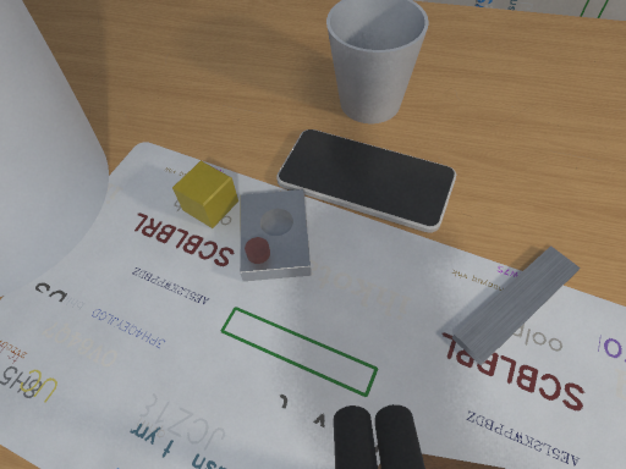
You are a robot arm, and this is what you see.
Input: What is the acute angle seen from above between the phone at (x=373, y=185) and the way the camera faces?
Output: 64 degrees
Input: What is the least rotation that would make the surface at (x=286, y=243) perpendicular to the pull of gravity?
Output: 0 degrees
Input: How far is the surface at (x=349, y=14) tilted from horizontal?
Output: 81 degrees
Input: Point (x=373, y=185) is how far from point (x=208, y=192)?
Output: 14 centimetres
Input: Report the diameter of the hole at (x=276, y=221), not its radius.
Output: 3 centimetres
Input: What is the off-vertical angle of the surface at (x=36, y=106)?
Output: 1 degree
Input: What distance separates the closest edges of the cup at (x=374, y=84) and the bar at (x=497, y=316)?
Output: 19 centimetres
